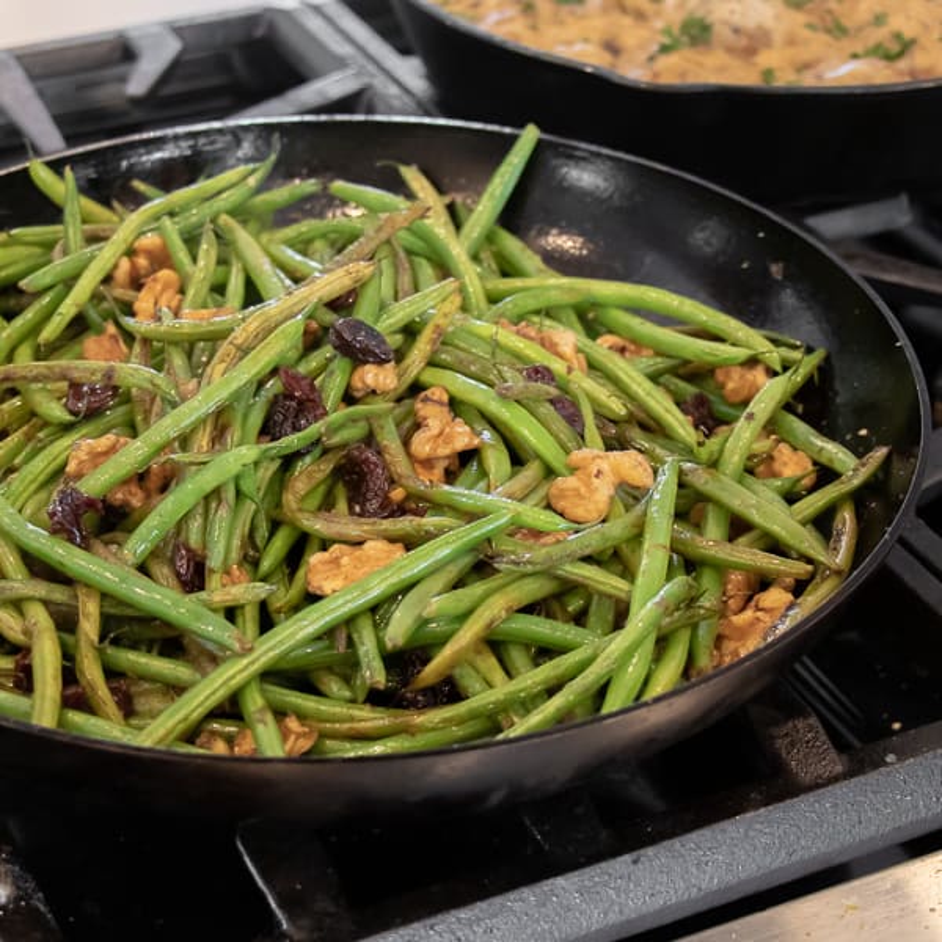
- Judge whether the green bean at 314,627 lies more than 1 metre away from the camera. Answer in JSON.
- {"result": false}
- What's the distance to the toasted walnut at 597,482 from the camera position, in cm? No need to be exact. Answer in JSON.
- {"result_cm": 54}
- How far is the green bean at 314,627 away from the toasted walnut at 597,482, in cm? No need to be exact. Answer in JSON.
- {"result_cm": 9}
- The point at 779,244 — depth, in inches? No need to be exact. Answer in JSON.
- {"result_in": 26}
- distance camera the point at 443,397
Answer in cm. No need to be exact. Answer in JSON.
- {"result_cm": 56}
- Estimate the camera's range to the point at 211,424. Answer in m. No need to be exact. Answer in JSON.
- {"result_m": 0.55}
